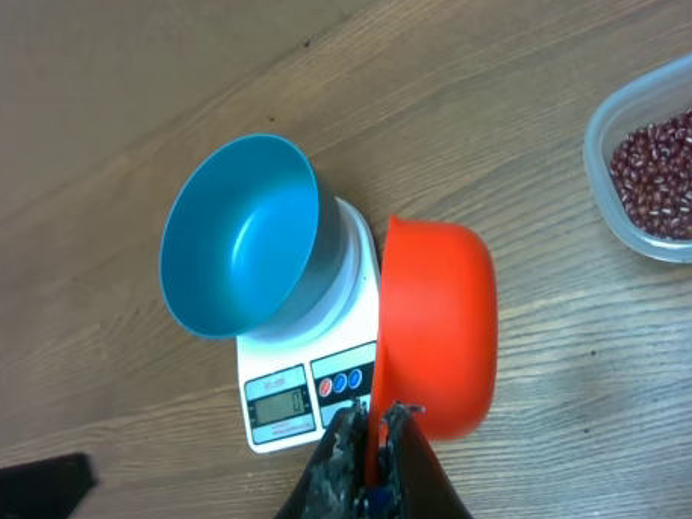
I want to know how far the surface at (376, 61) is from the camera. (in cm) 50.6
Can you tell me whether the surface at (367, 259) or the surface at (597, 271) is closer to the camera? surface at (597, 271)
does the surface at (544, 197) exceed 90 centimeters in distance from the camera nope
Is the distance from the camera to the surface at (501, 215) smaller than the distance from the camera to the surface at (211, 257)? yep
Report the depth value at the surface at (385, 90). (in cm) 48.8
